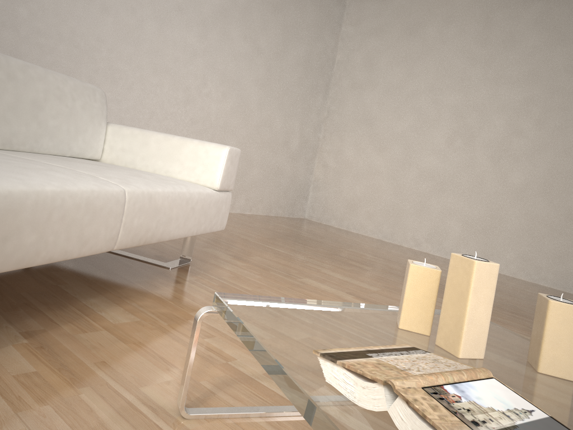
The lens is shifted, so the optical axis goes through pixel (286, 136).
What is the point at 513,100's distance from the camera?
4.43 meters

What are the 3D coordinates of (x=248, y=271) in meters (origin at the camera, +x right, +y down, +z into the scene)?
(-0.19, 0.66, 2.39)

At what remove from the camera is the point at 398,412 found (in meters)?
0.58

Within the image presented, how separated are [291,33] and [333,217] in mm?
2054

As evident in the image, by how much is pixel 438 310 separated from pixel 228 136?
352cm

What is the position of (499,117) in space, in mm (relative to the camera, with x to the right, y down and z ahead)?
(1950, -176, 4487)

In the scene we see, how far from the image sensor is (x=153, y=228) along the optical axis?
164 cm

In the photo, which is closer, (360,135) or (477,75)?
(477,75)

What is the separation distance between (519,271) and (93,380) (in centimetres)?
396

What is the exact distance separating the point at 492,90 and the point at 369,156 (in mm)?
1404

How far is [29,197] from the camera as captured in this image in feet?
3.59

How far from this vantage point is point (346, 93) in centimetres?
561

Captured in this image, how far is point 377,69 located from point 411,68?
1.32 feet

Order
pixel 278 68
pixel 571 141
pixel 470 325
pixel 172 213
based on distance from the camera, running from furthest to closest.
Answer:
pixel 278 68 → pixel 571 141 → pixel 172 213 → pixel 470 325

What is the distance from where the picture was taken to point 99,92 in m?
2.31

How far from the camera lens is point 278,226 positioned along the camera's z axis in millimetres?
4422

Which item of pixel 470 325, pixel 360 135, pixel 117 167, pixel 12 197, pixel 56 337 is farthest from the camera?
pixel 360 135

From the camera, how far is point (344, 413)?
607mm

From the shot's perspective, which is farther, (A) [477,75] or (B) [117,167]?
(A) [477,75]

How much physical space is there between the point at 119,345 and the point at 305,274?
1459 mm

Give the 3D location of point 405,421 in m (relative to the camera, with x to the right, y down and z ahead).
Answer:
(0.14, 0.33, 0.57)

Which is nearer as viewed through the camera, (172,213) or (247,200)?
(172,213)

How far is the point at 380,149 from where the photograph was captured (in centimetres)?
520
